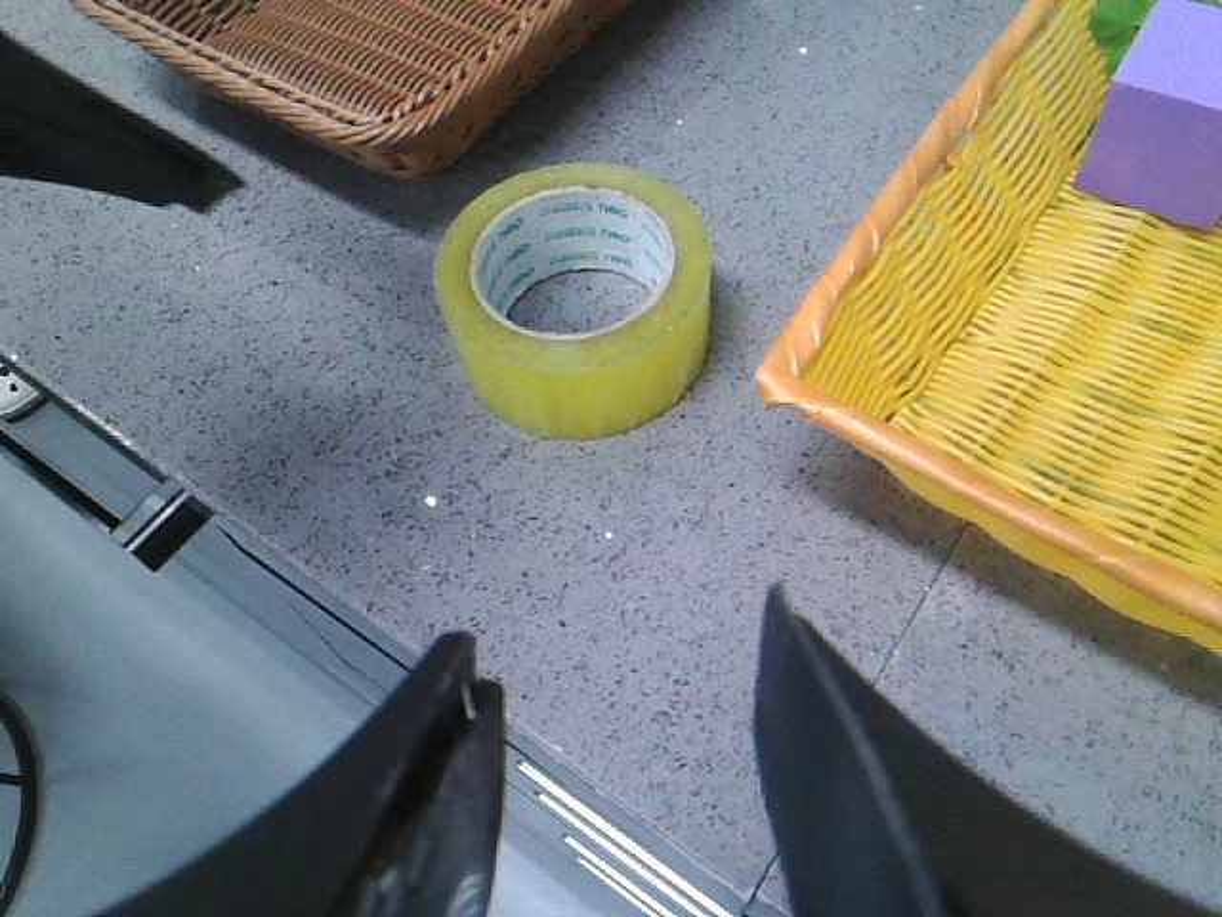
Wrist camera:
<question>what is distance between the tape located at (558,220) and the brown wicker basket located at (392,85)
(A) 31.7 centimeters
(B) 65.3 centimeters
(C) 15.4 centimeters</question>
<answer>C</answer>
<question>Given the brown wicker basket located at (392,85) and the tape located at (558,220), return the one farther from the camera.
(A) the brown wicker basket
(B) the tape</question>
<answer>A</answer>
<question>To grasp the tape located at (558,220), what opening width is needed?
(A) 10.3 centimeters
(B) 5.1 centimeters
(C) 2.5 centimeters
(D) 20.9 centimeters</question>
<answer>A</answer>
